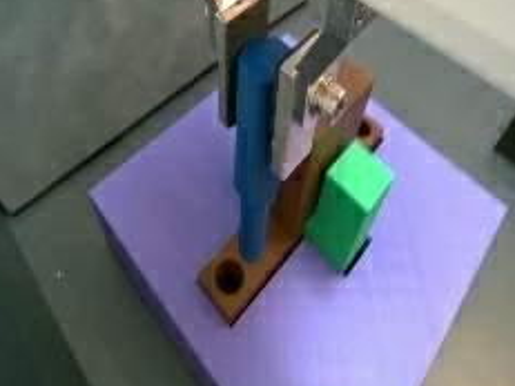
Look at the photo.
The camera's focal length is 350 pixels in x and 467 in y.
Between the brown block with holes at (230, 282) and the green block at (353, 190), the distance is 0.10 m.
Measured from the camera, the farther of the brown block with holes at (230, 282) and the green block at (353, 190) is the brown block with holes.
